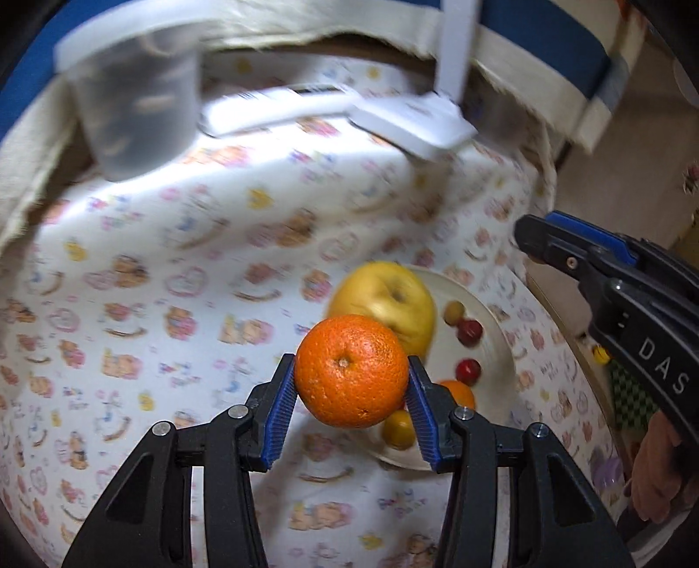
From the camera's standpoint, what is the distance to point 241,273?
7.98 inches

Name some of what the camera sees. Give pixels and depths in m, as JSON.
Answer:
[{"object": "white plate", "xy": [503, 345], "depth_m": 0.241}, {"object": "large yellow fruit", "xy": [387, 299], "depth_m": 0.173}]

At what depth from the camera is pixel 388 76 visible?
0.216 metres

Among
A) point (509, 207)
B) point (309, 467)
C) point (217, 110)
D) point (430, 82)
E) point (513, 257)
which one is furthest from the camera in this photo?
point (513, 257)

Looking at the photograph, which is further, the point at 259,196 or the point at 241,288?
the point at 241,288

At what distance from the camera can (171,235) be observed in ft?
0.461

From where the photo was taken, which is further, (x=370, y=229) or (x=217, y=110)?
(x=370, y=229)

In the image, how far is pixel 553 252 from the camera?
0.285 feet

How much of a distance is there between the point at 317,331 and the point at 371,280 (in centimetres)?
8.6

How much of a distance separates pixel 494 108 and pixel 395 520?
16.02 inches

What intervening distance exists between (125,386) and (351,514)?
0.217m

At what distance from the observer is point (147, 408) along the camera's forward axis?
163 mm

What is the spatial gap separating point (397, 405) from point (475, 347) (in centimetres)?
19.6

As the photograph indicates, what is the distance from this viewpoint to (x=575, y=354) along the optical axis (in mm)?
302

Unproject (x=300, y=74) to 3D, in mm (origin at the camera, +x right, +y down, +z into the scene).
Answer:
(-44, -202, 186)

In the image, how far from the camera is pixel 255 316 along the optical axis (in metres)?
0.232

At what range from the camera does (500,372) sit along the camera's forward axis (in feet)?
0.758

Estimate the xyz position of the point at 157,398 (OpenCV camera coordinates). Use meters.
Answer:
(-0.161, 0.090, 0.171)
